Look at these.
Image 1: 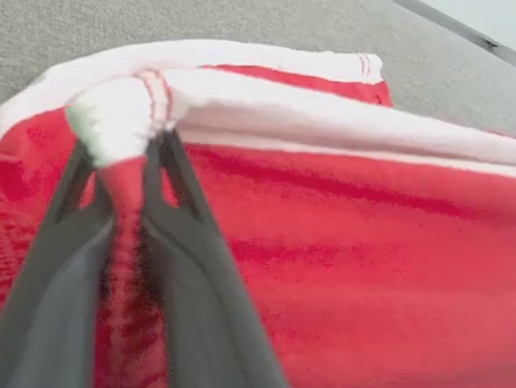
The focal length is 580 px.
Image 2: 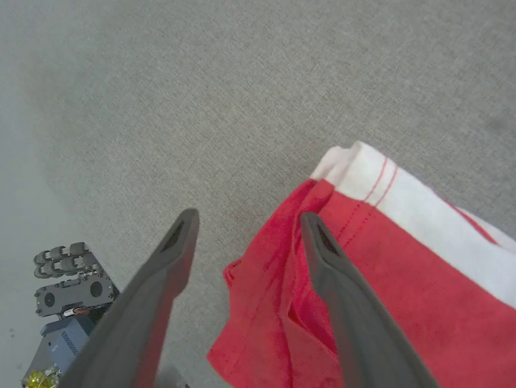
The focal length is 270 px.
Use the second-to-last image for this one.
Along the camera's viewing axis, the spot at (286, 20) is 35.4 centimeters out.
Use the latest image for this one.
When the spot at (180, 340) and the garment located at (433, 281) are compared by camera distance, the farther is the spot at (180, 340).
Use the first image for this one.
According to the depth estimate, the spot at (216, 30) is 29.7 centimeters from the camera.
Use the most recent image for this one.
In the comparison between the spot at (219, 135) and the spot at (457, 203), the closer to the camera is the spot at (457, 203).
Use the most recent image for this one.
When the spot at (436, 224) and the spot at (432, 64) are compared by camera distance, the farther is the spot at (432, 64).
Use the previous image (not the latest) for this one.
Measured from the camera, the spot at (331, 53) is 35.6 centimeters away.
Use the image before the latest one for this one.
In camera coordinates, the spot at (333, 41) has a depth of 38.2 centimeters.
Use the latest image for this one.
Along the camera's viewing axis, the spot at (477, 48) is 15.7 centimeters out.
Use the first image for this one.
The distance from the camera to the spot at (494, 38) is 162.9 centimeters.
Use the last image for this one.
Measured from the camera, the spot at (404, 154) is 15.7 centimeters away.
